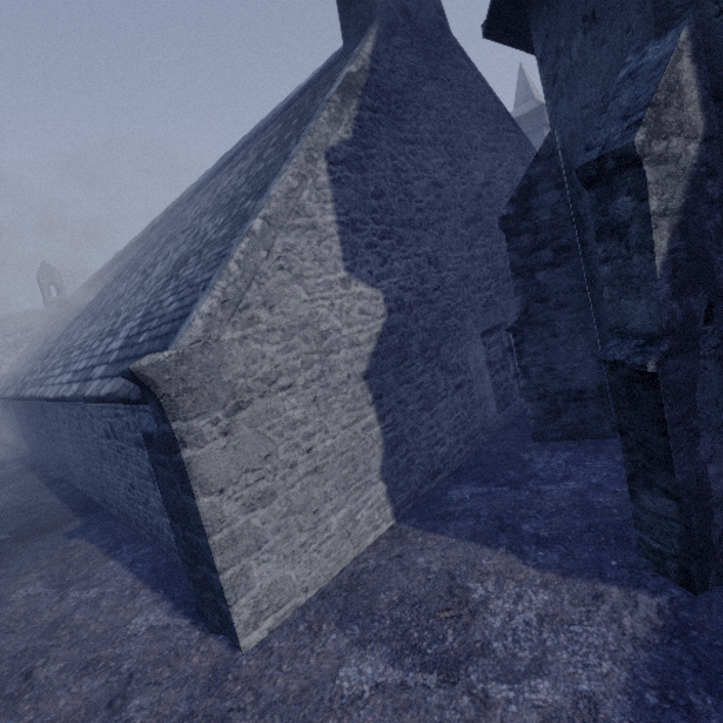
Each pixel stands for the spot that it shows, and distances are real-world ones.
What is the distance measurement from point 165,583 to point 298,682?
3.33 metres

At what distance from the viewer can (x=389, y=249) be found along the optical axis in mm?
7095

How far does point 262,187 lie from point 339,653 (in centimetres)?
666

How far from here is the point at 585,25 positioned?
5143mm

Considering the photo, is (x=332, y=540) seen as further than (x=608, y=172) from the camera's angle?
Yes

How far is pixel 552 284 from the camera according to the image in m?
7.29

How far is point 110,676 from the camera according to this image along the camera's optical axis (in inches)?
204

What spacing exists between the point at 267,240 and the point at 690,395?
4.77 metres

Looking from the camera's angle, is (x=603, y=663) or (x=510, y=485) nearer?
(x=603, y=663)

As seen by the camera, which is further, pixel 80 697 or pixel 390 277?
pixel 390 277

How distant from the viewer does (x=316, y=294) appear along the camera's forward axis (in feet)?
19.5

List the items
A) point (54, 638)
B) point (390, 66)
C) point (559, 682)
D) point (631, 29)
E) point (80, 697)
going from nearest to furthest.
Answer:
point (559, 682)
point (631, 29)
point (80, 697)
point (54, 638)
point (390, 66)

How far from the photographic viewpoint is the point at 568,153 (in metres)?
6.67

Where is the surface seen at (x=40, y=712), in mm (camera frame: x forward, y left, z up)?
(4949, 3365, -3668)

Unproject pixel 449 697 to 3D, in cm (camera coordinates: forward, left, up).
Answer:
(382, -74, -278)

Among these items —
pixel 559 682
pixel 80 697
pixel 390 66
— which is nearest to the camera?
pixel 559 682

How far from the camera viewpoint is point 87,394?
26.1 ft

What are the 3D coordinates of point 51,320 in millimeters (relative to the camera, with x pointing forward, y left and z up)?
(33376, 23124, 3205)

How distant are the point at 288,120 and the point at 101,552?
930 cm

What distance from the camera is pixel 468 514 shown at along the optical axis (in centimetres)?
642

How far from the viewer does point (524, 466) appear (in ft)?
24.2

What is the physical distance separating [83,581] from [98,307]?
33.1 feet

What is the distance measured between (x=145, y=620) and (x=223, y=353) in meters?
3.86
